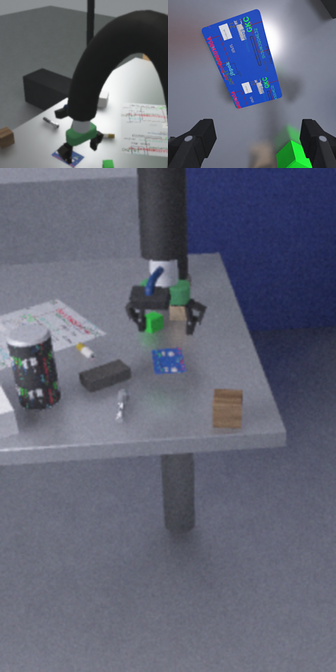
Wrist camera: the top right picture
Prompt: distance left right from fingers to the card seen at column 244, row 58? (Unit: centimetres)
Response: 1.4 centimetres to the left.

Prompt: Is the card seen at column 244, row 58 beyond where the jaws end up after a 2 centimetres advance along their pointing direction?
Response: Yes.

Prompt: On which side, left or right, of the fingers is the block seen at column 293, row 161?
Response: Right.

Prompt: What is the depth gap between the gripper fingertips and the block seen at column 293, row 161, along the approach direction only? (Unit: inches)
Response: Roughly 0.2 inches.

